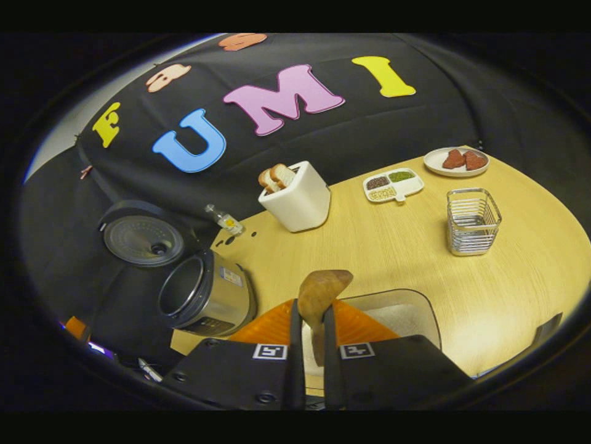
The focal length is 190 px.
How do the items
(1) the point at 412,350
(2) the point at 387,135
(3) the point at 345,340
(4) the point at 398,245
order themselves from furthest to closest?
(2) the point at 387,135 > (4) the point at 398,245 > (3) the point at 345,340 > (1) the point at 412,350

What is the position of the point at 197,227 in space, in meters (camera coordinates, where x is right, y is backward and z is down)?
(-0.565, -0.964, 0.022)

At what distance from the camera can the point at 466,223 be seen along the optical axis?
0.715 ft

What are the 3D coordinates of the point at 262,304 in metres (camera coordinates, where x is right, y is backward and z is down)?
(-0.080, -0.387, 0.212)

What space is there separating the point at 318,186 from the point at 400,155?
1.356ft

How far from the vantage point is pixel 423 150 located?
1.844ft

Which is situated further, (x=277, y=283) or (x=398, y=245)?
(x=277, y=283)

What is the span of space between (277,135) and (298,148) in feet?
0.317

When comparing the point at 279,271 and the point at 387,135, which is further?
the point at 387,135

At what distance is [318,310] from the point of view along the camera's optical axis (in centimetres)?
11.3

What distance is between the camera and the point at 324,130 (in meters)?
0.584

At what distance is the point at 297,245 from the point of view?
48.4cm

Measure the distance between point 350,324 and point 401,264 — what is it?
236 mm

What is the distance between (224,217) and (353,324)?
71.3 centimetres

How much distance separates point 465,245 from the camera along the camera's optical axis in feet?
0.648

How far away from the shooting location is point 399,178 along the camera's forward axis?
0.442 metres

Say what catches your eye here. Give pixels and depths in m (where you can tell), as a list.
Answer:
- wire chopstick holder [472,221]
- divided dish [394,184]: 0.437 m
- table [408,253]: 0.284 m
- small bottle [225,221]: 0.719 m
- wooden spoon [321,295]: 0.116 m
- plate [456,162]

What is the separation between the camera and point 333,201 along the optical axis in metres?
0.549
